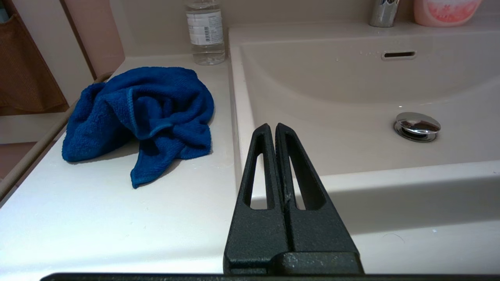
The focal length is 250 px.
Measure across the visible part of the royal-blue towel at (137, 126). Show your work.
Real size: about 17.5 cm
Edges: (62, 156), (212, 98)
Size in the image = sqrt((212 - 62)^2 + (156 - 98)^2) = 161 px
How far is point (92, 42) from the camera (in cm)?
50.5
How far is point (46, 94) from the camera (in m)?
0.524
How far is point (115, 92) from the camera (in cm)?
22.0
